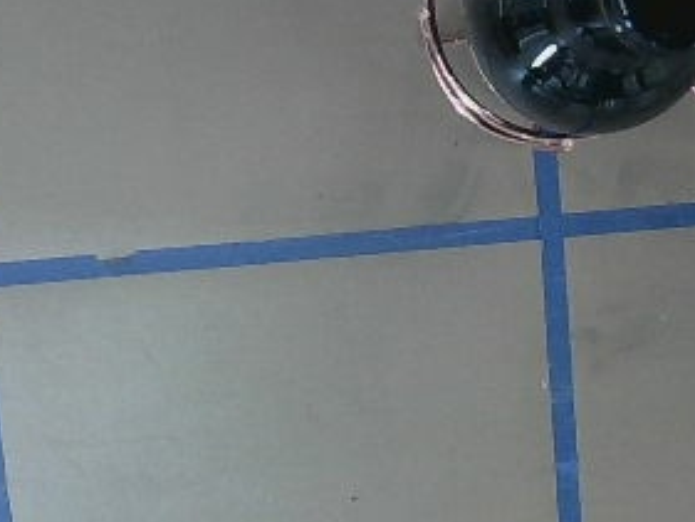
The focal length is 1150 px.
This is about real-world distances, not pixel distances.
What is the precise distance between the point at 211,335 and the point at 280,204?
6.3 cm

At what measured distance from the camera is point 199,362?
491 millimetres

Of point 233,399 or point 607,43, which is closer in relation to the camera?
point 607,43

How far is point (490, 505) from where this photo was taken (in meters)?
0.488

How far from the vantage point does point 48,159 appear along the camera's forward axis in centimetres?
48.8

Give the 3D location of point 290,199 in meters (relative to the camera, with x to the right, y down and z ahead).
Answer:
(-0.023, -0.025, 0.483)

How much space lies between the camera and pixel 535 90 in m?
0.316

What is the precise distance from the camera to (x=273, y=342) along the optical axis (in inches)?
19.23

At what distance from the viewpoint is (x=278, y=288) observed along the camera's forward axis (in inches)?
19.14

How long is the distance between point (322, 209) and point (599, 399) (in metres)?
0.142

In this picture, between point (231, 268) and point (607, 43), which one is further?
point (231, 268)

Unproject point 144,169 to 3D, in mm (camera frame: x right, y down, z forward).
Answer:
(-83, -37, 486)

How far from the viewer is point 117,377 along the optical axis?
19.45 inches

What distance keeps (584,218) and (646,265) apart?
33mm

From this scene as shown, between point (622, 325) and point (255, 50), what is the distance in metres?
0.189

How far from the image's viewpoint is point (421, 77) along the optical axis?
0.475 metres

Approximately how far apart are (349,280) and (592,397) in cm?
11.4

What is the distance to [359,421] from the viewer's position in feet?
1.603

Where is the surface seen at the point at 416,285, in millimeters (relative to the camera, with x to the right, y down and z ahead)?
(29, 10, 482)

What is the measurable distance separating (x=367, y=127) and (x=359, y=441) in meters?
0.132
